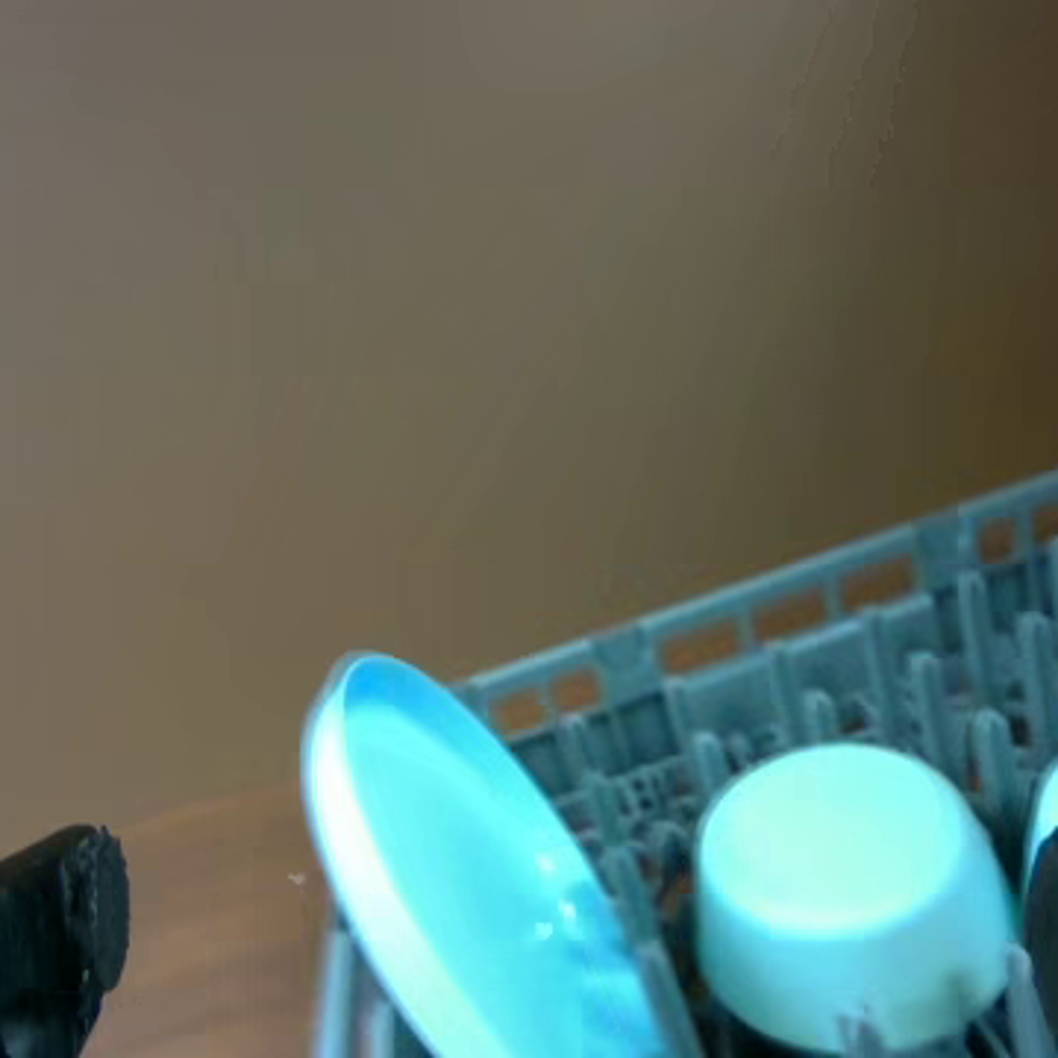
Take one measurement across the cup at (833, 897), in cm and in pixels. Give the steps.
Real size ≈ 10.5 cm
Endpoints: (697, 897), (1006, 897)
Size in pixels = 1006 - 697 = 309 px
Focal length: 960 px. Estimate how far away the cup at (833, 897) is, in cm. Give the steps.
Distance from the camera = focal length · real size / size in pixels = 960 · 10.5 / 309 = 32.6 cm
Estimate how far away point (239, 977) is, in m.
0.502
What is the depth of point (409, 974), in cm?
23.3
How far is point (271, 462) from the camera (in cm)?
61.5
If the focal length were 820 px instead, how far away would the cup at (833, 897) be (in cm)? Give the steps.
Distance from the camera = focal length · real size / size in pixels = 820 · 10.5 / 309 = 27.9 cm
